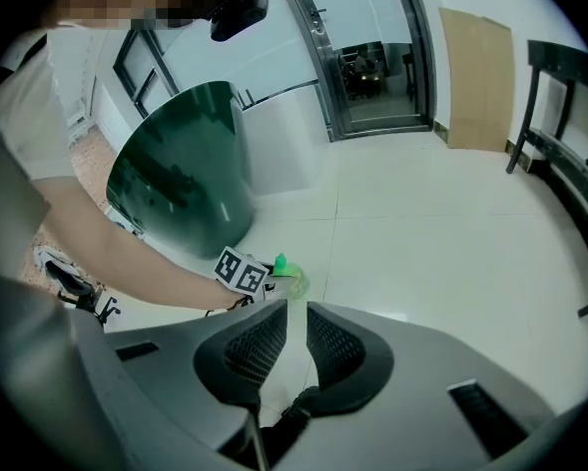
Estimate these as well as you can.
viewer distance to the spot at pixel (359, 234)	62.0 cm
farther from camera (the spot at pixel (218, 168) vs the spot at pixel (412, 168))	The spot at pixel (412, 168)
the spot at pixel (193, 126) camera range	31.4 cm
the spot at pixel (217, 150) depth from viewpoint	41.9 cm
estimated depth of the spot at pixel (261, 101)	115.0 cm
